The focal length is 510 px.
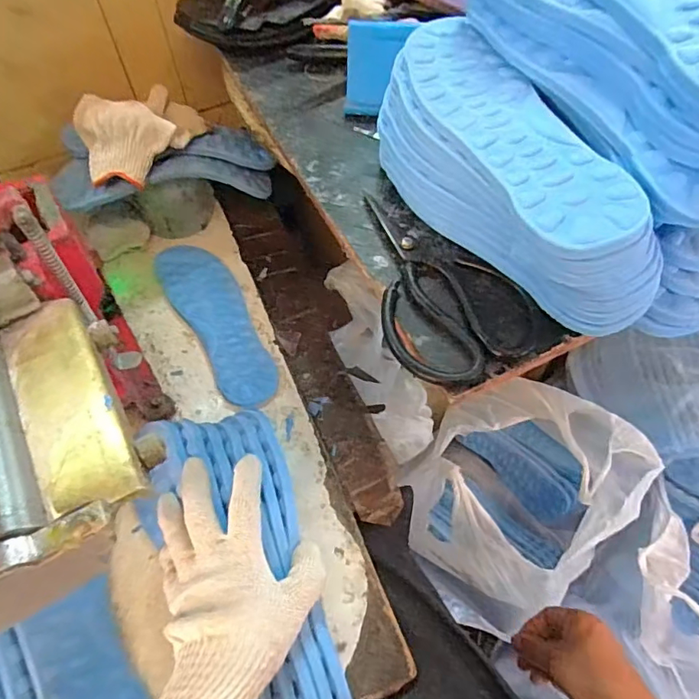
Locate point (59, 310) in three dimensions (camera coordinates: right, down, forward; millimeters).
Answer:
(-195, -26, 345)

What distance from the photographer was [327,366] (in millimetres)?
567

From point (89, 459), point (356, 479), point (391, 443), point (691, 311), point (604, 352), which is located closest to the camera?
point (89, 459)

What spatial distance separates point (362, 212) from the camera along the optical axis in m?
0.419

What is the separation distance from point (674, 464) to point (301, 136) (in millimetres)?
707

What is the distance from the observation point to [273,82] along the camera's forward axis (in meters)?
0.526

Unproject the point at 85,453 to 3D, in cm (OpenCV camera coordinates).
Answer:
(-14.3, 5.6, 27.7)

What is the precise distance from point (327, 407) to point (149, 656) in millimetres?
261

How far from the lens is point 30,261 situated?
0.356 meters

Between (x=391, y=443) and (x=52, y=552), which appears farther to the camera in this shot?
(x=391, y=443)

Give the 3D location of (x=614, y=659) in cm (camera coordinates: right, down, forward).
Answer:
(20.2, 23.6, 39.0)

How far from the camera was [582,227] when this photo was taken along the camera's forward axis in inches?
10.58

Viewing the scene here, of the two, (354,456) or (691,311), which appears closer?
(691,311)

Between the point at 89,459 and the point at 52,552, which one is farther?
the point at 89,459

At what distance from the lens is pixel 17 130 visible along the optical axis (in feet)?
2.015

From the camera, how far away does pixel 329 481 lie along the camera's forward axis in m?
0.478

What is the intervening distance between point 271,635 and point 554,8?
17.12 inches

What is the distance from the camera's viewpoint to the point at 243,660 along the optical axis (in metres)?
0.311

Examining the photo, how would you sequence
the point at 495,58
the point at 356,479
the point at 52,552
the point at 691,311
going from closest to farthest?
the point at 52,552 → the point at 691,311 → the point at 495,58 → the point at 356,479

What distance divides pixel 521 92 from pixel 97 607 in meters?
0.504

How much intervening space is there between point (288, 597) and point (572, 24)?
1.344 ft

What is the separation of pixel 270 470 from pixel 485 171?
271 millimetres

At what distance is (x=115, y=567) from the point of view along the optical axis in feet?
1.453
